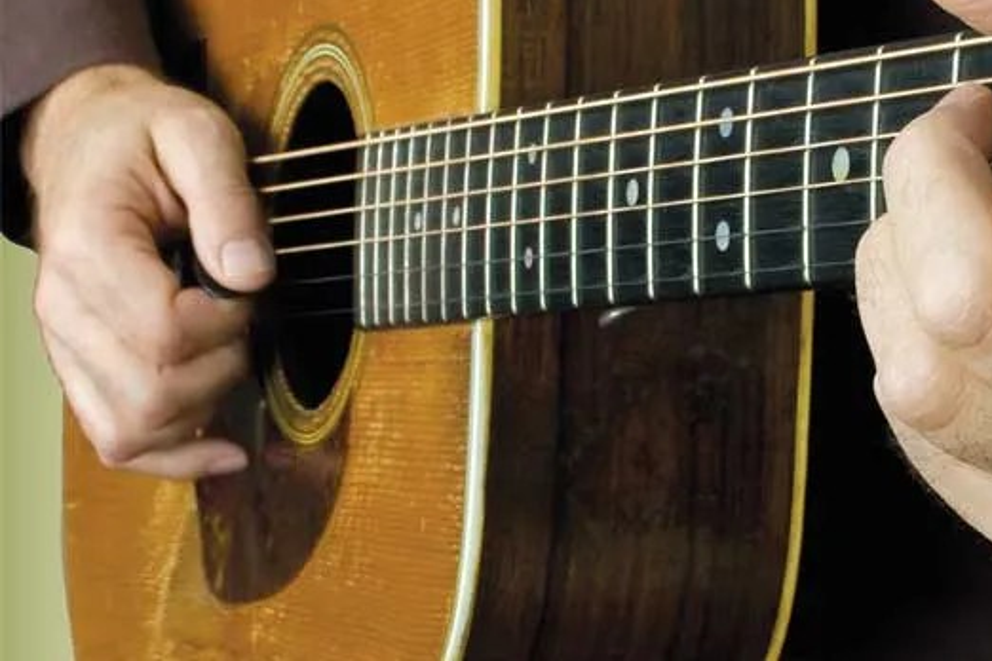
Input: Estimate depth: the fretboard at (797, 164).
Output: ~61.2 centimeters
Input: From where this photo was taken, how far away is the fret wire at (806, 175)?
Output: ~60.9 centimeters
